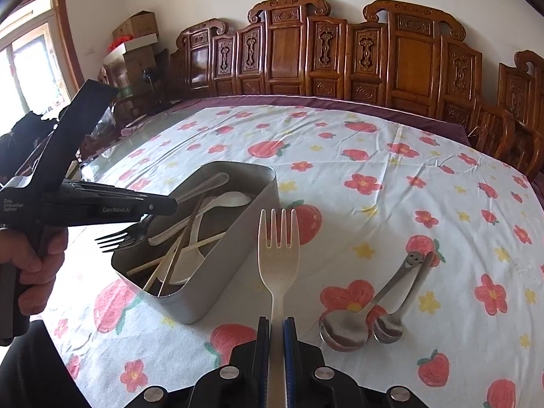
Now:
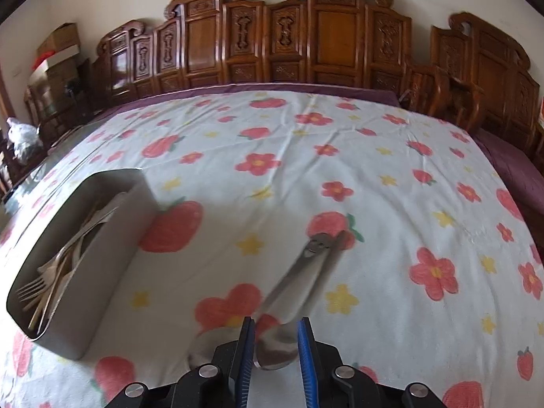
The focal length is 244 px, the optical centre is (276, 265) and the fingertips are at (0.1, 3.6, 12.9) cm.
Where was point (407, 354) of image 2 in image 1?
[468, 351]
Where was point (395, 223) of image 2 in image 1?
[467, 252]
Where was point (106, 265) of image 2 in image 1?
[238, 245]
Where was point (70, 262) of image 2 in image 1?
[188, 237]
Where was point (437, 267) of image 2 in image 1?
[493, 291]
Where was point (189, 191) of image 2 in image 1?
[305, 196]
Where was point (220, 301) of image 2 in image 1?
[342, 290]
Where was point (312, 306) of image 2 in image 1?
[409, 304]
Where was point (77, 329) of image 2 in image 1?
[201, 297]
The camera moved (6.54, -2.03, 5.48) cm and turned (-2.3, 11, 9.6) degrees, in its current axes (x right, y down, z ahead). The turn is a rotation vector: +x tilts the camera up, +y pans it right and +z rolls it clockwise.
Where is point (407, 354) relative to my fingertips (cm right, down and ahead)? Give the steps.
In image 1: (468, 351)
Lens distortion: too large to triangulate
Depth by eye ≈ 15.4 cm
Right of the camera ≈ 9.8 cm
Down from the camera ≈ 6.6 cm
From the fingertips = (right, down, depth) − fingertips = (9.8, 6.6, 15.4) − (0.1, 3.6, 12.9) = (9.7, 3.0, 2.5) cm
Is that point where the fingertips would close? no
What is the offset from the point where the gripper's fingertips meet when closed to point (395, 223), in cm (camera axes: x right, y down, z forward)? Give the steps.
In image 1: (467, 252)
Lens distortion: too large to triangulate
Depth by eye ≈ 22.7 cm
Right of the camera ≈ 12.3 cm
Down from the camera ≈ -4.3 cm
From the fingertips = (right, down, depth) − fingertips = (12.3, -4.3, 22.7) − (0.1, 3.6, 12.9) = (12.2, -7.9, 9.8) cm
Is that point where the fingertips would close? no
